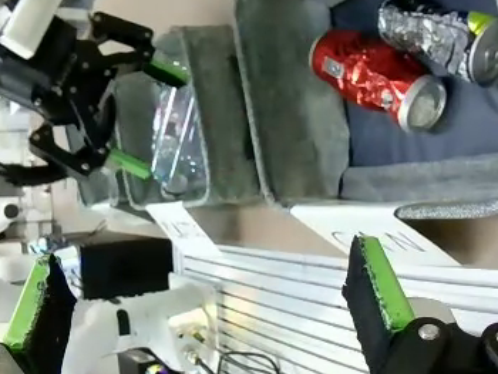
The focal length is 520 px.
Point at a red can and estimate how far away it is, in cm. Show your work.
Location: (376, 76)
Opposite edges: (363, 106), (393, 49)
Size in pixels = √((393 − 363)² + (106 − 49)²) = 64 px
Real size ≈ 5.3 cm
Depth = focal length × real size / size in pixels = 520 × 5.3 / 64 = 43.1 cm
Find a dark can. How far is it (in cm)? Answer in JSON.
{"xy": [461, 41], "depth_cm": 32.1}
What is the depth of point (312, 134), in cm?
51.5
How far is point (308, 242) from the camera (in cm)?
56.6
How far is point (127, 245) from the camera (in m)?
2.090
